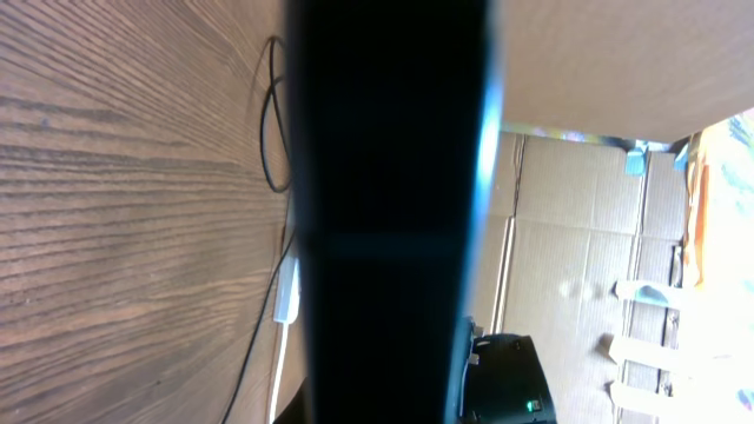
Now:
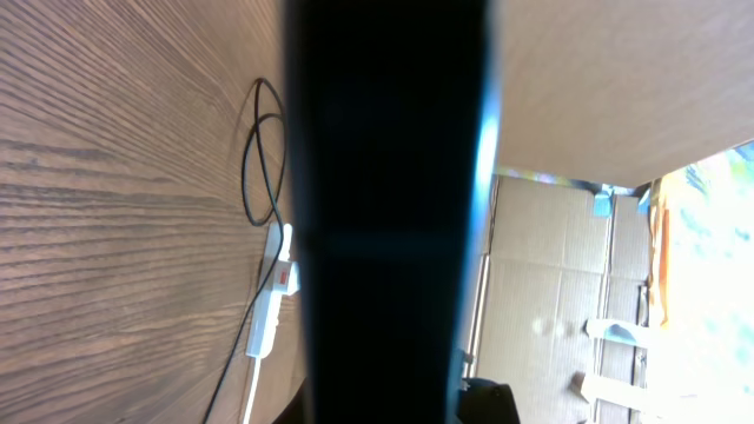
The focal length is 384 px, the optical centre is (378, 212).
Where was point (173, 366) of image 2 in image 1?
[204, 332]
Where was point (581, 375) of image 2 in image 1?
[609, 336]
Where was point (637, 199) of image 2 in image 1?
[674, 155]
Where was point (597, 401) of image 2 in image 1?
[626, 362]
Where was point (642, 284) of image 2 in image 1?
[676, 244]
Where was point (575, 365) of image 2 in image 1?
[603, 327]
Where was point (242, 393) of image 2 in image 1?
[271, 357]
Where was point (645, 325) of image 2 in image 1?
[678, 286]
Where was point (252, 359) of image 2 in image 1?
[280, 325]
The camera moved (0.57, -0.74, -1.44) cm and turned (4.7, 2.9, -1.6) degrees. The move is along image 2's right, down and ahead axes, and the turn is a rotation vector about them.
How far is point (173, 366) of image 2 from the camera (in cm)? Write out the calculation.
In image 1: (204, 332)
Lens distortion: small
With the camera's turn undone = (204, 332) rotated by (-4.7, -2.9, 1.6) degrees = (170, 366)
Shift in x = 170 - 173 = -3 px, too small to triangulate
Estimated depth ≈ 36.5 cm
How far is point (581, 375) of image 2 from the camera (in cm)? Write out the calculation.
In image 1: (609, 336)
Lens distortion: small
With the camera's turn undone = (609, 336) rotated by (-4.7, -2.9, 1.6) degrees = (586, 374)
Shift in x = 586 - 581 = 5 px, too small to triangulate
Estimated depth ≈ 93.2 cm
